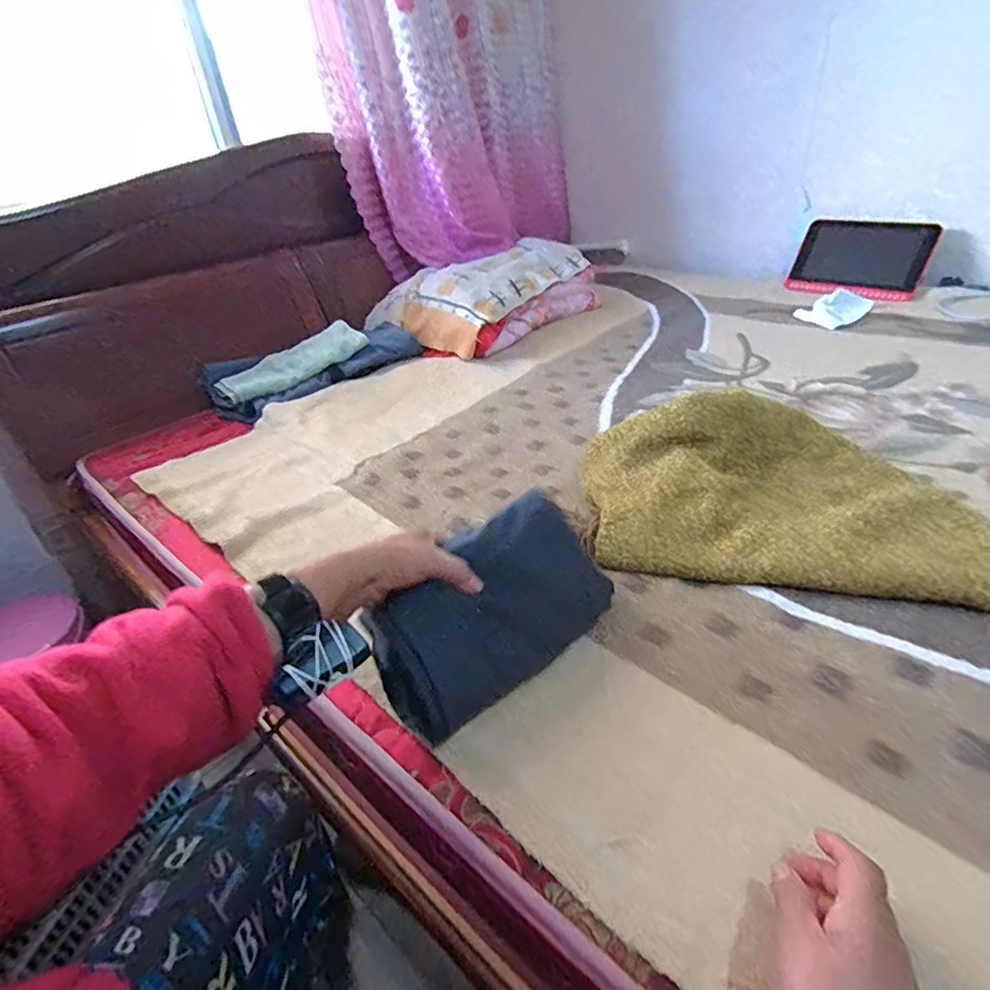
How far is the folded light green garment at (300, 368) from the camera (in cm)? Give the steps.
Edges: (226, 399), (361, 331)
Actual size ≈ 34.2 cm
Apparent size = √((361 - 226)² + (399 - 331)²) = 151 px
Focal length ≈ 540 px
Depth = focal length × actual size / apparent size = 540 × 34.2 / 151 = 122.3 cm
